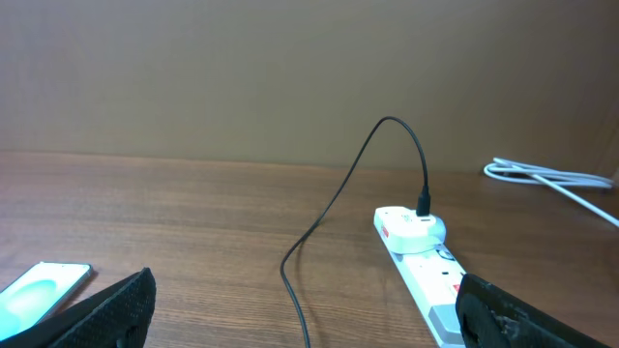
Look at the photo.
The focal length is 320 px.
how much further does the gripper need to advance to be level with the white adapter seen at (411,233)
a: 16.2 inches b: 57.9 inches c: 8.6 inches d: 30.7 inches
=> c: 8.6 inches
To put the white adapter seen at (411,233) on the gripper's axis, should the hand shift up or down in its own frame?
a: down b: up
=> a: down
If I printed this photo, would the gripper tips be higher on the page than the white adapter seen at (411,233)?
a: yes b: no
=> b: no
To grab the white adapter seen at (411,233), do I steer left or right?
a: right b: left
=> a: right
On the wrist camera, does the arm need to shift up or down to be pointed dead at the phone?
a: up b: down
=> b: down
